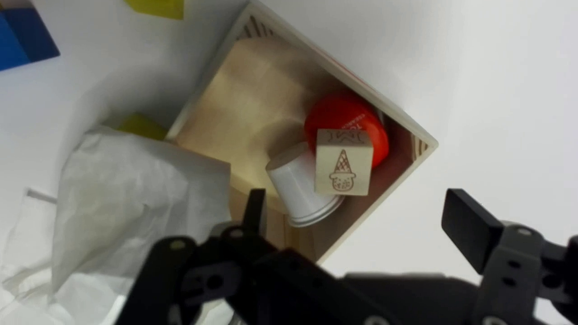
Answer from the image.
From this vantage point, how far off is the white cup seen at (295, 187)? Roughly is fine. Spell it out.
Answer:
Twenty-one centimetres
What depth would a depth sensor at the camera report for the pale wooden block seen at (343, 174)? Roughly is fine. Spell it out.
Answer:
Eighteen centimetres
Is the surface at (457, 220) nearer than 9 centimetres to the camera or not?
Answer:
No
